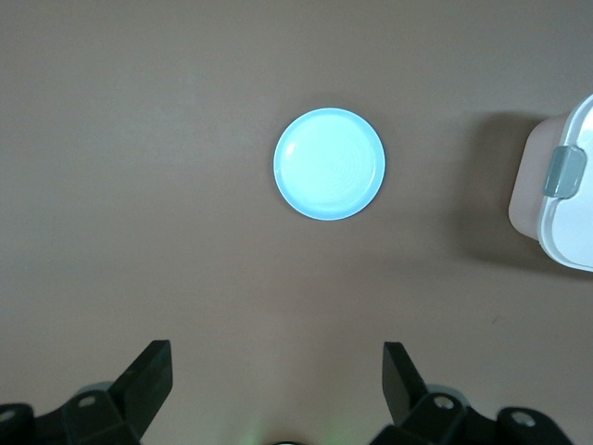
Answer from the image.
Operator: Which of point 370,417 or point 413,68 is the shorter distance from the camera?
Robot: point 413,68
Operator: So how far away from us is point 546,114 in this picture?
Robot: 59 cm
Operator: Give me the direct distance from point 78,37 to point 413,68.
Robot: 57 cm
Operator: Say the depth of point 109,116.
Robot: 62 cm
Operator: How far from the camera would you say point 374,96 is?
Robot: 60 cm
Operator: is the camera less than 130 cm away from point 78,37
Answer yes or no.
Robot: yes
